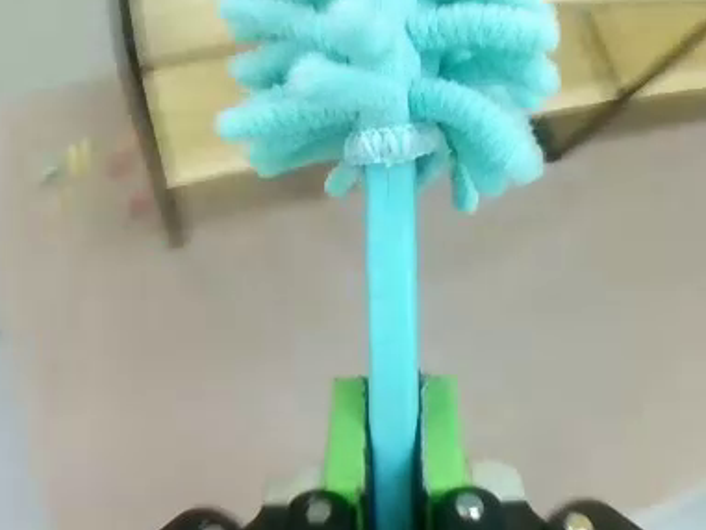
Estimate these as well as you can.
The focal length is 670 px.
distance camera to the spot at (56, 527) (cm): 55.8
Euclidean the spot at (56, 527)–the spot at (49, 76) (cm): 130.2
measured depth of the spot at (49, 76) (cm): 153.2
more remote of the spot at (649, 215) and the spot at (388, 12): spot at (649, 215)
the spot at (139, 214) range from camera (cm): 63.8
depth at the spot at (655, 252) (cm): 72.6
